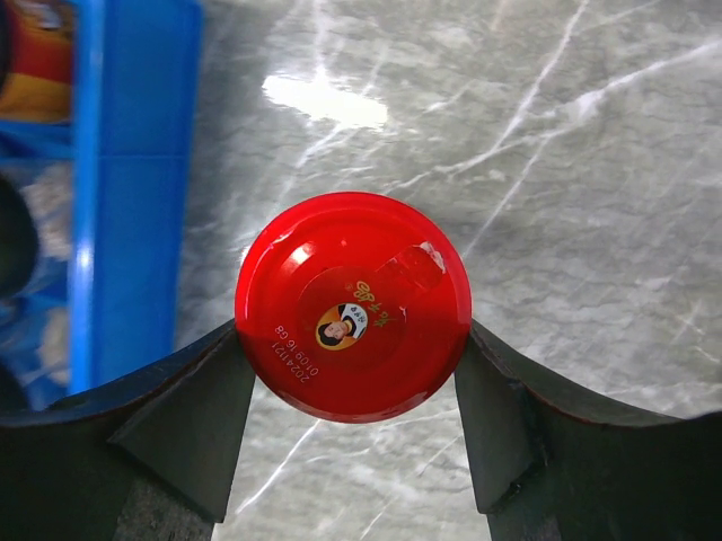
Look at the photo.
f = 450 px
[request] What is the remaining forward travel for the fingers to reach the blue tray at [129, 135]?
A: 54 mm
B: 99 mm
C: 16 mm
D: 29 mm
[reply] B
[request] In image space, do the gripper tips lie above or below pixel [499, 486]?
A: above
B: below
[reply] A
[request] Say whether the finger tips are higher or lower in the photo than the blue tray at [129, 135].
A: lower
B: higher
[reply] A
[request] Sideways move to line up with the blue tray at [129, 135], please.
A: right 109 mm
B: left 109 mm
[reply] B
